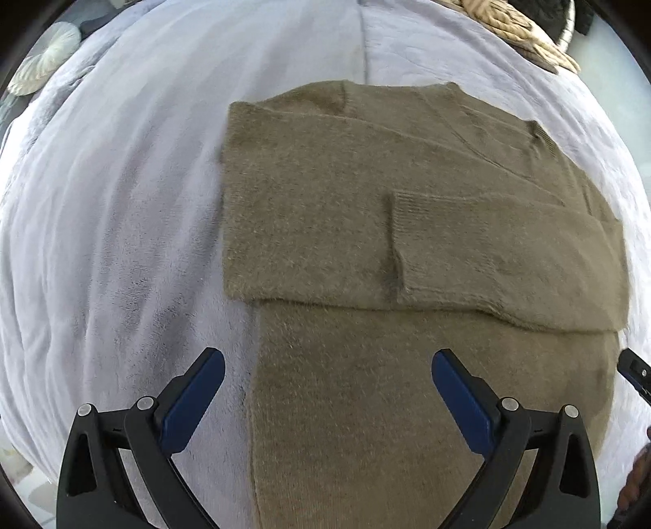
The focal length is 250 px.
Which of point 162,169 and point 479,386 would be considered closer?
point 479,386

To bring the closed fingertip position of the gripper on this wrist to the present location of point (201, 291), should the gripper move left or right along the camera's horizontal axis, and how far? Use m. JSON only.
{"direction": "left", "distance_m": 0.079}

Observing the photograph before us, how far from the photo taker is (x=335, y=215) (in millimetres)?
153

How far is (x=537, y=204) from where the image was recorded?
0.166 meters

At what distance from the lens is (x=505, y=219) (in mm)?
160

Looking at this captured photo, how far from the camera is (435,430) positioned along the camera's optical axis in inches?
5.25

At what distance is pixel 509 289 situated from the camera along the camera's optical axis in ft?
0.491

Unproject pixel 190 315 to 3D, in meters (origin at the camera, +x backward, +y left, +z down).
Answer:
(-0.142, 0.086, 0.025)

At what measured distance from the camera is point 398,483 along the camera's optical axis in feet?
0.403

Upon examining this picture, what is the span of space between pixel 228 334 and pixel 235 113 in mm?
169

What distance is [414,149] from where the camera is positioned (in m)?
0.164

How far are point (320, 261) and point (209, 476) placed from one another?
6.78 inches

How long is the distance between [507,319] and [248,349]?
0.585ft

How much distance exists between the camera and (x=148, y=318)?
138 millimetres

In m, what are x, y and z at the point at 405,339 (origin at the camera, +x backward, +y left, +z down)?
(-0.146, -0.047, 0.038)

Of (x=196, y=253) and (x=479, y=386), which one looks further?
(x=196, y=253)

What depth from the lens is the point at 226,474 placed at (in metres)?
0.125

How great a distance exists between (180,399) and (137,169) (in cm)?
19.3

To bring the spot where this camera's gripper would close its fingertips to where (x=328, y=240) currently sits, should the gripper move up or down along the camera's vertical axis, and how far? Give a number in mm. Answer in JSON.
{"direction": "up", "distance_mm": 56}

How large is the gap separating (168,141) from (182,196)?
65mm

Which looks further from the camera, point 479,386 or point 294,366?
point 294,366

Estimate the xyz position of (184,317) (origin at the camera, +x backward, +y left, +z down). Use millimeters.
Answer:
(-141, 91, 26)

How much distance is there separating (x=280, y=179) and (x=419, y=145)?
0.107m

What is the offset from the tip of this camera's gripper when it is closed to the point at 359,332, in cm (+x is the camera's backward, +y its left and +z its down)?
(-1.4, -1.9, -0.2)

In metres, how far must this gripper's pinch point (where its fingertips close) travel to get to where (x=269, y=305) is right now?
0.040
